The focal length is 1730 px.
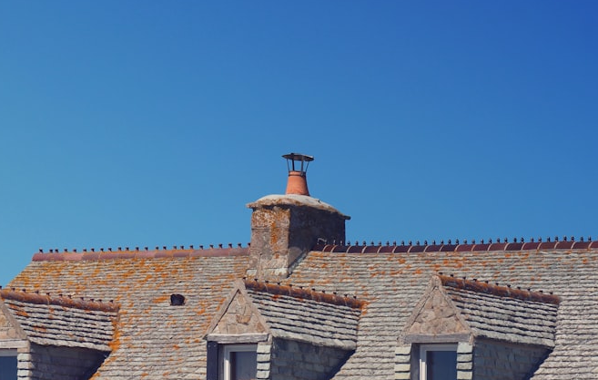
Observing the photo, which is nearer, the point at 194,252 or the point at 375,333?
the point at 375,333

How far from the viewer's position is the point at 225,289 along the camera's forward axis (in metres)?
35.6

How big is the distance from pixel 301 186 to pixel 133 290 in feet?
14.0

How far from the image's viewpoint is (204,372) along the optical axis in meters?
32.1

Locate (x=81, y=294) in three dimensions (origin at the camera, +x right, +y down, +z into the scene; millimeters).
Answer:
(-4637, 2233, 36762)

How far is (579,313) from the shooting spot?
101ft

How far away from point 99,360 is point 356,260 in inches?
222

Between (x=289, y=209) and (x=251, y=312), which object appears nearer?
(x=251, y=312)

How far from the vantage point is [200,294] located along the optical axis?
3565 cm

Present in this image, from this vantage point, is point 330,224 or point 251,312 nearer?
point 251,312

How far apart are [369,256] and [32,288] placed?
25.0ft

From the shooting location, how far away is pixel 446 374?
95.6 ft

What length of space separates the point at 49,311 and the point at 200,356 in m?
3.26

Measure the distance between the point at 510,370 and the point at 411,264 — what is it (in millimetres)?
5684

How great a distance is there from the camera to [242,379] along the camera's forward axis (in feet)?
100

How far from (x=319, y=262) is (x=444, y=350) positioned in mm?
7162

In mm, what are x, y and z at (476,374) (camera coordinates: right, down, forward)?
(2904, 3024, 28452)

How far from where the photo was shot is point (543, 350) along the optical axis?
29925 mm

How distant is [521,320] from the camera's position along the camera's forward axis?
30109 mm

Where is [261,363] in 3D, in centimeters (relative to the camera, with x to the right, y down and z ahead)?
(-65, 300, 3003)

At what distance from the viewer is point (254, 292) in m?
30.6
